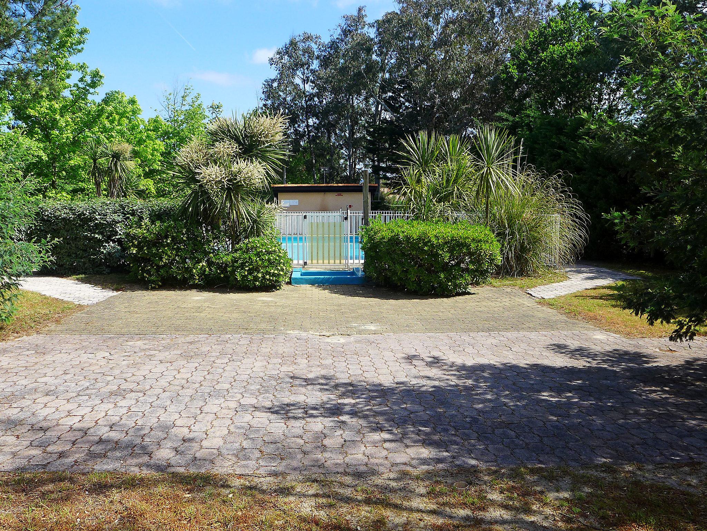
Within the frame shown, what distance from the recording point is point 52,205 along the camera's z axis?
13469 mm

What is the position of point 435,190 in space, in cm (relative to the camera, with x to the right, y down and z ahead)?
(209, -189, 1386)

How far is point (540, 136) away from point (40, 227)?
57.2 ft

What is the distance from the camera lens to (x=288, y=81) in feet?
144

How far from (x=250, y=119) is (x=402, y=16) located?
88.2ft

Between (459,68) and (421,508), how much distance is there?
32.8 metres

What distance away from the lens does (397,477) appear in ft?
12.1

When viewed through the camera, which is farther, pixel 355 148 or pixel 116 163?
pixel 355 148

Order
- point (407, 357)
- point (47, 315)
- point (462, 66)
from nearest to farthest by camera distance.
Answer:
point (407, 357), point (47, 315), point (462, 66)

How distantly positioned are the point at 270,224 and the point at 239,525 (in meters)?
10.0

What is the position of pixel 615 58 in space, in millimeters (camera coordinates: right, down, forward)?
(10435, -8247, 21797)

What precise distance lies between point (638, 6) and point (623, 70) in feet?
63.0

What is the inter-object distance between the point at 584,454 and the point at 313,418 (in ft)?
7.14

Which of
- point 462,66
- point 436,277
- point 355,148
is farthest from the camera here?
point 355,148

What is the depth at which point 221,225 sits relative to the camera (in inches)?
495

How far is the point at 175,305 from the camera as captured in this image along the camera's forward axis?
10070 mm

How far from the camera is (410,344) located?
24.4 feet

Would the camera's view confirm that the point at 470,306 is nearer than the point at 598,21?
Yes

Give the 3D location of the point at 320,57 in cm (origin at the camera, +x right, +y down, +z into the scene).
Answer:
(-268, -1673, 4406)

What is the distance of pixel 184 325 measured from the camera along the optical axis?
8.41 meters

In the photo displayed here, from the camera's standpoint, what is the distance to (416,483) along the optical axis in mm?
3609

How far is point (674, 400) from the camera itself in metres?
5.29
